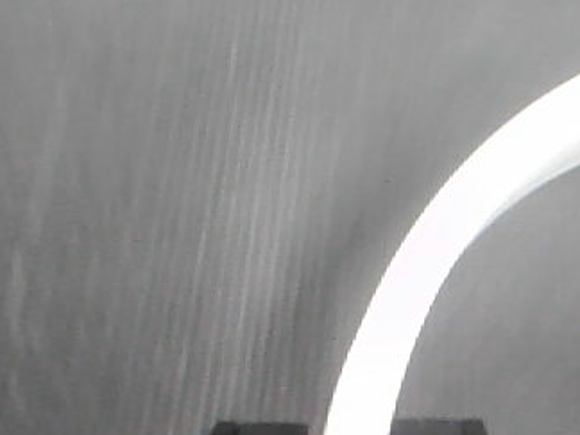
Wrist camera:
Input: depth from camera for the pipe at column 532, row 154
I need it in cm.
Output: 13.0 cm.
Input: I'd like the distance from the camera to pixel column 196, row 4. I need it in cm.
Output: 21.7 cm.
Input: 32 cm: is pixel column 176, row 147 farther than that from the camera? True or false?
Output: False.
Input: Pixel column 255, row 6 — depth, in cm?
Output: 21.7 cm.
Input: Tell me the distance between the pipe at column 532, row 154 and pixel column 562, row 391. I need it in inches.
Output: 2.8 in.
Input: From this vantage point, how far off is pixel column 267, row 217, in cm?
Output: 19.4 cm.
